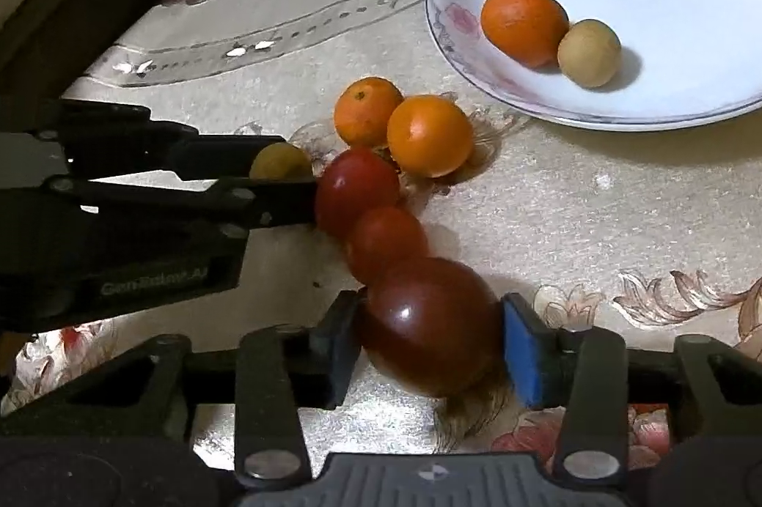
Prompt: Set the gripper width for the yellow-green fruit at 590,48: how wide is it? Roughly is fine.
Response: 2 cm

Prompt: The dark red tomato at 358,181 — depth?
(A) 19 cm
(B) 9 cm
Response: (A)

Prompt: Estimate how far the yellow-green fruit at 590,48 lies from the dark red tomato at 358,181 in the physical scene.
(A) 21 cm
(B) 10 cm
Response: (B)

